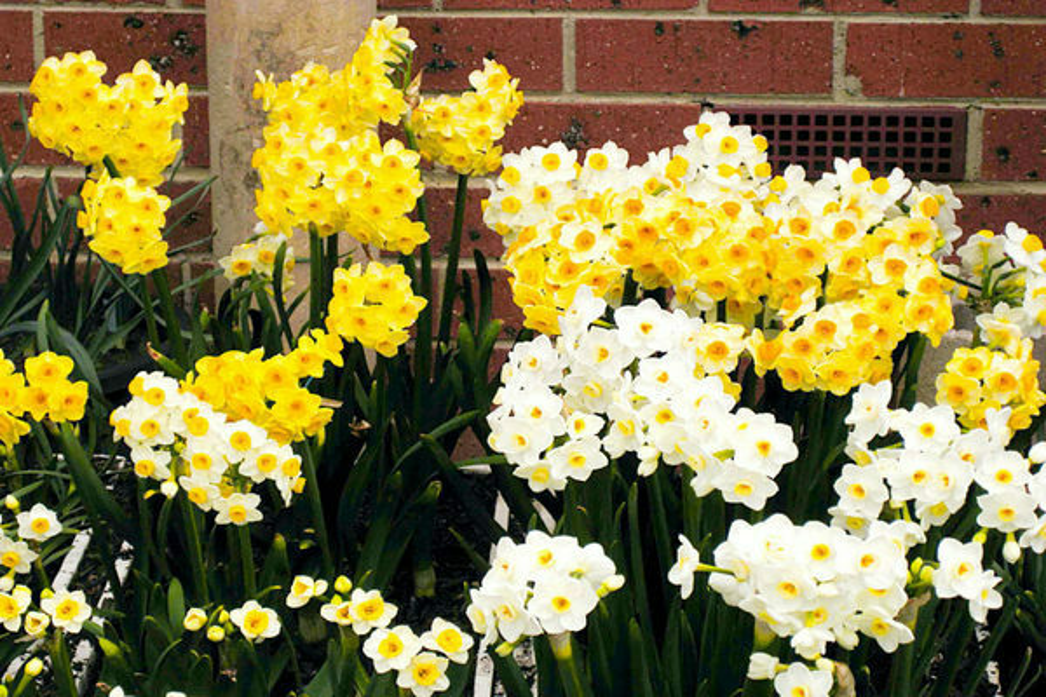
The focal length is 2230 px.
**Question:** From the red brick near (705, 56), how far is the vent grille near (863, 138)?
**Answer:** 0.16 metres

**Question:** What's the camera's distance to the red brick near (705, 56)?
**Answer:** 1.98 metres

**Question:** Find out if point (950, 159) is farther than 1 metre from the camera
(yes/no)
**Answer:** yes

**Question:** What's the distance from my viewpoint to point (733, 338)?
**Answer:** 1.39 metres

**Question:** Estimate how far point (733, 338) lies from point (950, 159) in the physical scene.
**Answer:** 0.68 metres

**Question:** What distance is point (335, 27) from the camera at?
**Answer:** 1.83 metres

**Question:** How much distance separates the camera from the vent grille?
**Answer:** 1.99 metres

